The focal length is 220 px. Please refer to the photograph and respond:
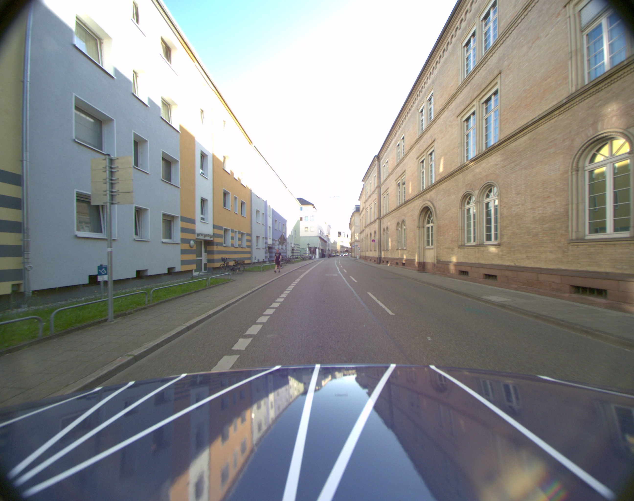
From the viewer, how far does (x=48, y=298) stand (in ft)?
19.5

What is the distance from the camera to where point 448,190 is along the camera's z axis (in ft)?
42.7

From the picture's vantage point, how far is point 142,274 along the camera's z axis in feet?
29.5

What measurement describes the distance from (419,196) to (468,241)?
6.42 meters

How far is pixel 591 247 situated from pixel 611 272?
2.41 feet

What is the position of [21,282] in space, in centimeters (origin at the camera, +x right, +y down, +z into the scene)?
(-693, 68, 520)

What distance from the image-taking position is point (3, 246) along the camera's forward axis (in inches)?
197

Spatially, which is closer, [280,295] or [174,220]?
[280,295]

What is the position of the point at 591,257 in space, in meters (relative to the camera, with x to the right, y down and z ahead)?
(7.33, 0.13, 5.98)

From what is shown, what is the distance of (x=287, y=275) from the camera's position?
53.1 ft

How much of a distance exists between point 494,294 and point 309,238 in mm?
56497

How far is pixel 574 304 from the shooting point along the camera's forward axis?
6218mm

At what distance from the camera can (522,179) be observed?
26.5 feet

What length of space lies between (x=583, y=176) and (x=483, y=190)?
12.5 ft

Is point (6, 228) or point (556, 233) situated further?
point (556, 233)

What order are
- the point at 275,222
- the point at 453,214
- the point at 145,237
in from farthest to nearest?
the point at 275,222, the point at 453,214, the point at 145,237

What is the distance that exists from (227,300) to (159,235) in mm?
4928

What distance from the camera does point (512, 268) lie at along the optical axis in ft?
28.0

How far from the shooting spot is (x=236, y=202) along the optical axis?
1838 centimetres

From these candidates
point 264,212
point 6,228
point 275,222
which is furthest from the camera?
point 275,222

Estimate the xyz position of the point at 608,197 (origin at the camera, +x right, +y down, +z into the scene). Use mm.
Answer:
(7541, -1430, 5777)

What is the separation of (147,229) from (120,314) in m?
4.84
